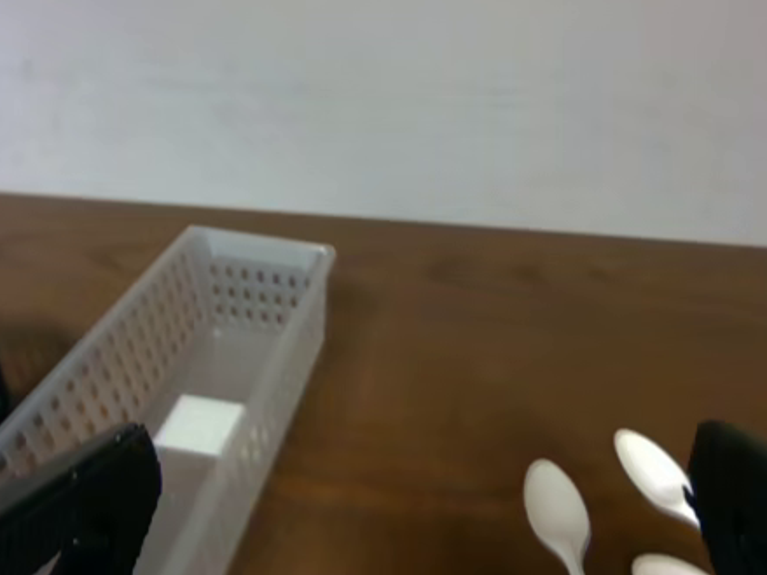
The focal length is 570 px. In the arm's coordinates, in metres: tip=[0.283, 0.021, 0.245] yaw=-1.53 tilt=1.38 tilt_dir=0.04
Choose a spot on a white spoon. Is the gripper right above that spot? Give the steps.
White spoon: at (551, 497)
Spot straight below the gripper: below the image
Error right in the image: about 0.095 m
Error up in the image: about 0.152 m
Image right, in the arm's axes = (cos(yaw), sin(yaw)) = (cos(-1.53), sin(-1.53)) = (0.041, -0.999)
Image up, in the arm's axes = (-sin(yaw), cos(yaw)) = (0.999, 0.041)
Move = error right * image right + error up * image up = 0.095 * (0.041, -0.999) + 0.152 * (0.999, 0.041) = (0.156, -0.089) m
Goal = tip + move = (0.283, 0.021) + (0.156, -0.089) = (0.439, -0.068) m
Distance to move = sqrt(0.156^2 + (-0.089)^2) = 0.180 m
Lined up (within 0.02 m)? 0.180 >= 0.02, so no
